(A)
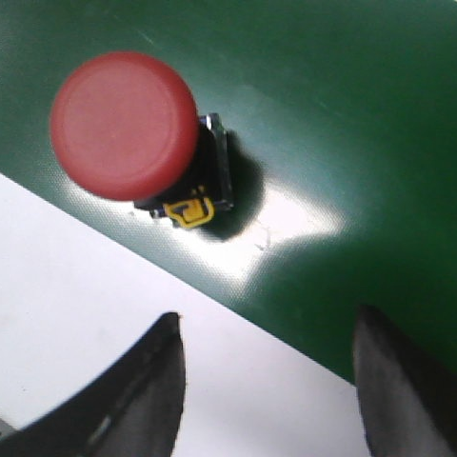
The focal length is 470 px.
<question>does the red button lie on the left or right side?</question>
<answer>Left</answer>
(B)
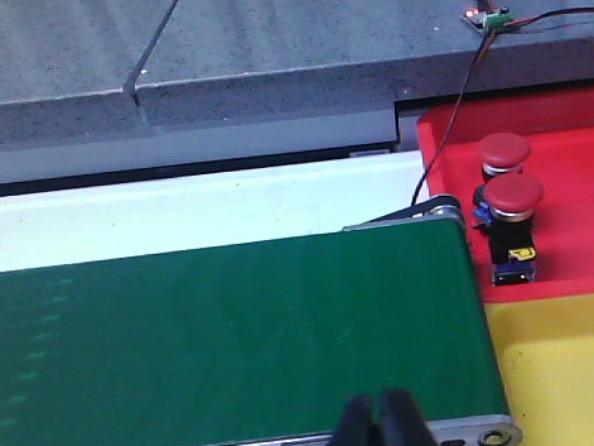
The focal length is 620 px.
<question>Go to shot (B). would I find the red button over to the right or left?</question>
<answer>Right</answer>
